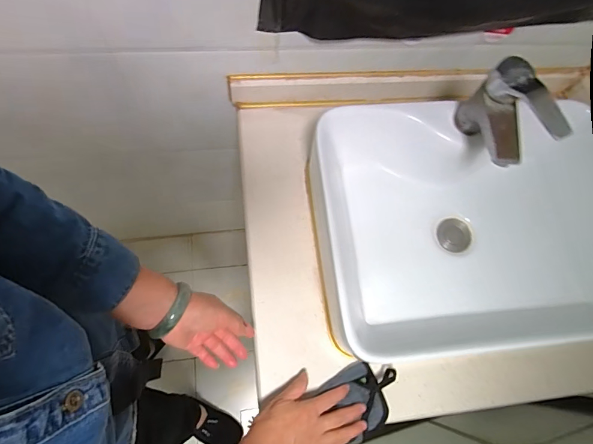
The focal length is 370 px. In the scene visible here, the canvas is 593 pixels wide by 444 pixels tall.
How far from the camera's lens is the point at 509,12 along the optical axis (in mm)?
554

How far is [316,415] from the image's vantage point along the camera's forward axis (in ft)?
1.654

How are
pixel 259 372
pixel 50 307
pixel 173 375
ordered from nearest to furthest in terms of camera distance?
pixel 50 307 < pixel 259 372 < pixel 173 375

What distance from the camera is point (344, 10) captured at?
0.539 m

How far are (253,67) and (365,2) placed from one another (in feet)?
0.705

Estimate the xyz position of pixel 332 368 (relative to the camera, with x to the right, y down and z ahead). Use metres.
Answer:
(0.055, 0.220, 0.557)

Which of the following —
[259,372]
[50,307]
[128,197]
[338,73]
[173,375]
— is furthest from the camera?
[173,375]

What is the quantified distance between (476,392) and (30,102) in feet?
2.995

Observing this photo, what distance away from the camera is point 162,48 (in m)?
0.579

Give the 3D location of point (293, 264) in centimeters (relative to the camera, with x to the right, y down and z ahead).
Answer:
(-0.5, 7.1, 61.6)

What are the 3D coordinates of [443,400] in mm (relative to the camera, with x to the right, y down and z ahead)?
(224, 272, 564)

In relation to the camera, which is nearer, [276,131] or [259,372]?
[259,372]

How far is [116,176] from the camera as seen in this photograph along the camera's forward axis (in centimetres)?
94.8

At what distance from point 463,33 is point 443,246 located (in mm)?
355

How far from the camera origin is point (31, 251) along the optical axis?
331 millimetres

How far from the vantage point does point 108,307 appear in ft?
1.265

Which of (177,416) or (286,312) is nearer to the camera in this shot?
(286,312)

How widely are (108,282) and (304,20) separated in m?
0.450

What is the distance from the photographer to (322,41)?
598 millimetres

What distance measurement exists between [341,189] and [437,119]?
0.188 meters

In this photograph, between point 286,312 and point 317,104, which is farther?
point 317,104

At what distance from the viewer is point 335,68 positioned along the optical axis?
0.658m

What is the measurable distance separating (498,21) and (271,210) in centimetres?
46.7
